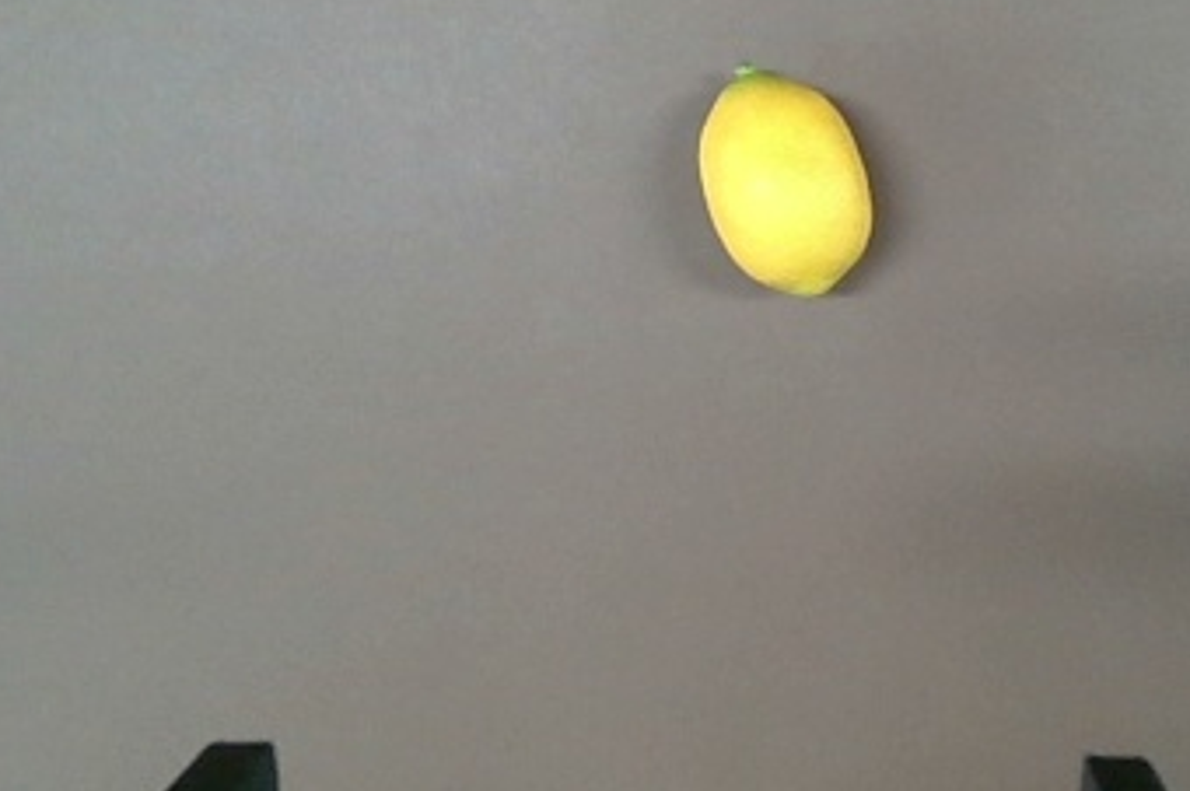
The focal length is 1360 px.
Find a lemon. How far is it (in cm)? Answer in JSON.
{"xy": [782, 169], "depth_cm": 50.4}
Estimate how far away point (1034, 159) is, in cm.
56.0
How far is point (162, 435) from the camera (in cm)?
58.6
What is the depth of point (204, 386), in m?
0.58
